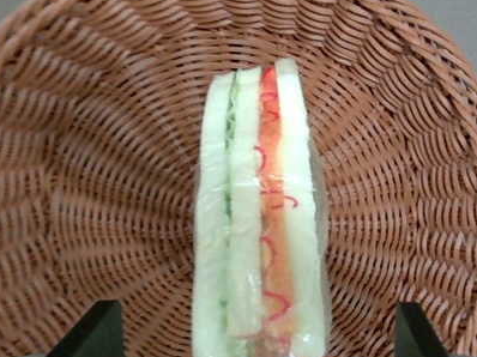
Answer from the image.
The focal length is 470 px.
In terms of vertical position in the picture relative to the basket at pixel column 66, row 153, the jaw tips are further down.
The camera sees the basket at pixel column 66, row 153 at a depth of 266 mm.
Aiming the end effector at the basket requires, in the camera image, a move up.
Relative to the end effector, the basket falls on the left.
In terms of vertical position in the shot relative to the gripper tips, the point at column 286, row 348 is further down.
